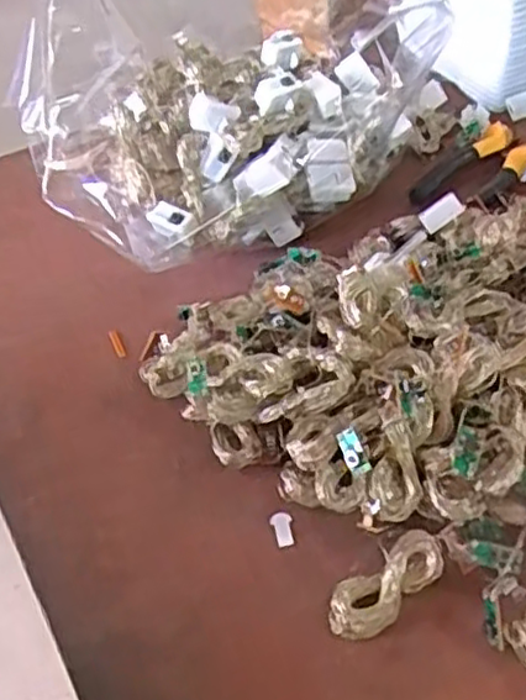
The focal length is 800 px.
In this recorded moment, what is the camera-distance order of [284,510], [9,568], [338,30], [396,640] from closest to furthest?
[396,640]
[284,510]
[338,30]
[9,568]

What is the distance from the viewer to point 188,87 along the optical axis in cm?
50.3

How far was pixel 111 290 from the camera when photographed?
0.504 m

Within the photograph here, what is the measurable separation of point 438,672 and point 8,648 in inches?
36.99

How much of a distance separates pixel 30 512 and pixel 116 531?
1.70 inches

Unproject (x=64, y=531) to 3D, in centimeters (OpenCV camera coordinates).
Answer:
(-9.3, 8.5, 37.7)

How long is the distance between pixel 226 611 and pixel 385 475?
0.093 metres

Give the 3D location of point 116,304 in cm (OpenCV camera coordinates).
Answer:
(-9.1, -2.8, 49.4)

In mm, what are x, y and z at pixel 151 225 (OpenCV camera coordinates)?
(-67, -75, 479)

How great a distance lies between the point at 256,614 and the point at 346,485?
0.069 m

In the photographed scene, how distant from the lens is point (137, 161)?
0.492m

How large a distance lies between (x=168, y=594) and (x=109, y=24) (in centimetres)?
33.9

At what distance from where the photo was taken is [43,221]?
548mm

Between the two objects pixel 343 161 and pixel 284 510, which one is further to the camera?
pixel 343 161

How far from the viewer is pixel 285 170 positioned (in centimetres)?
47.4

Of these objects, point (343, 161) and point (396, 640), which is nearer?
point (396, 640)

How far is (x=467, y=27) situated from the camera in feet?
2.277

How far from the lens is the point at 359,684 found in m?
0.322

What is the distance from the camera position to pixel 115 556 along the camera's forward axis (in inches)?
14.47

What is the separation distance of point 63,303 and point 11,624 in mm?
784

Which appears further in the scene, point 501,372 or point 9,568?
point 9,568

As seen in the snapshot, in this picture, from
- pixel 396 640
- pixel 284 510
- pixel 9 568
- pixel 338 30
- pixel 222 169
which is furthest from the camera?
pixel 9 568

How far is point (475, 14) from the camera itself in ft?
2.253
